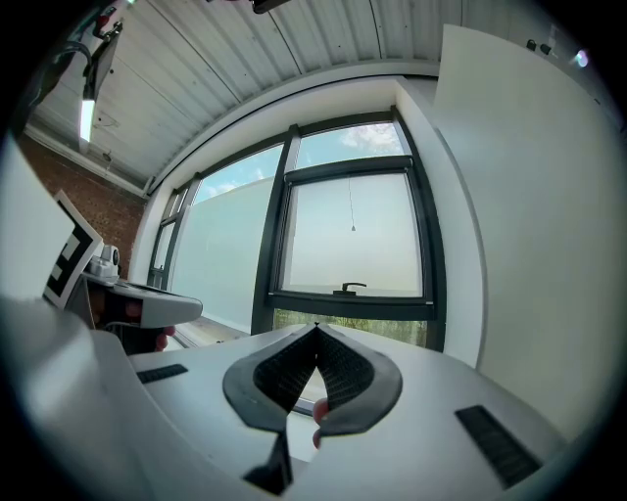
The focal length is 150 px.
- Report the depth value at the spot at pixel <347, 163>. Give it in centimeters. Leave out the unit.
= 85.0
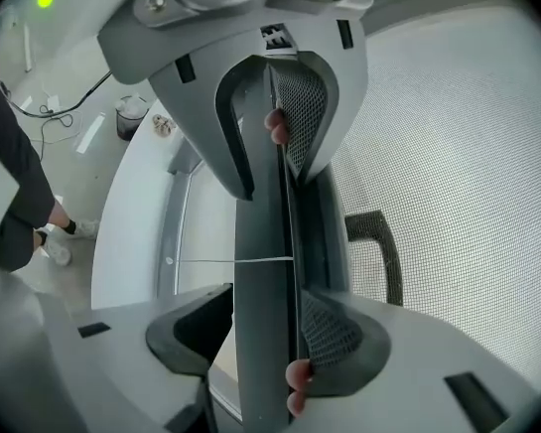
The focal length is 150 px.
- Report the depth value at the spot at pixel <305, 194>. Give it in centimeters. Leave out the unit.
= 12.4
